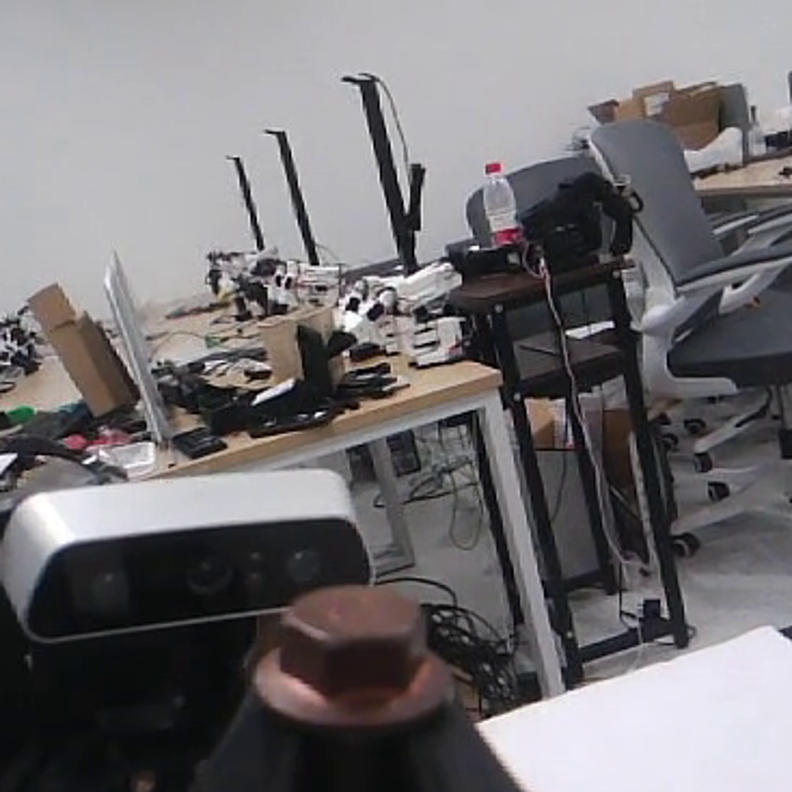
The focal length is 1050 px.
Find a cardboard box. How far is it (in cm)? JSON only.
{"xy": [78, 339], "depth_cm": 212.7}
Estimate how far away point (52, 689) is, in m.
0.221
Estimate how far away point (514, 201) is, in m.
2.233
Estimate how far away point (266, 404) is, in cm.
188.2
